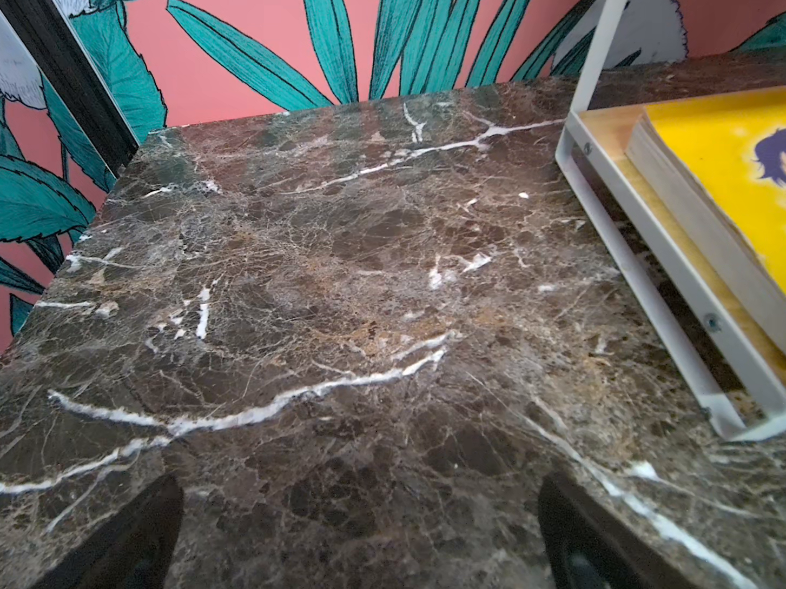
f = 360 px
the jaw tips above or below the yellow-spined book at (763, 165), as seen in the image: Below.
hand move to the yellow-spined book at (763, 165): 192 millimetres right / 58 millimetres up / 115 millimetres forward.
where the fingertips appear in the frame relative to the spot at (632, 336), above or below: Below.
